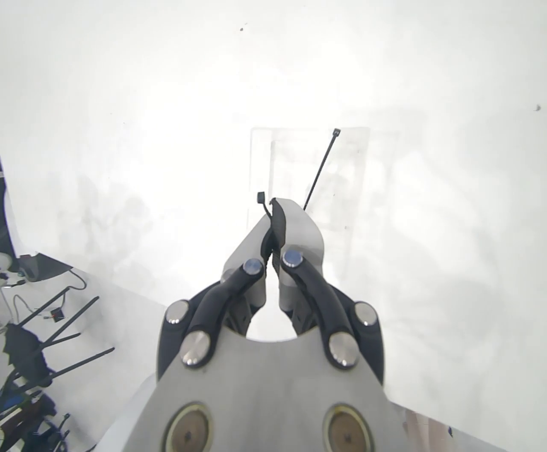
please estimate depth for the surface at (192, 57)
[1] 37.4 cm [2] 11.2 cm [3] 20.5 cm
[3] 20.5 cm
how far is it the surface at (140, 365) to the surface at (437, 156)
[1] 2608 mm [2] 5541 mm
[1] 2608 mm
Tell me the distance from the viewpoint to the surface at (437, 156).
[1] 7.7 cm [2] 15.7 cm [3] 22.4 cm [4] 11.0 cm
[2] 15.7 cm
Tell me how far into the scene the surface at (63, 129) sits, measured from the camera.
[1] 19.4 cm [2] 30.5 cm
[2] 30.5 cm
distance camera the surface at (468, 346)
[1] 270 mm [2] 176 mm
[2] 176 mm
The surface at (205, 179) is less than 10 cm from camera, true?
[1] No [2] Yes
[1] No
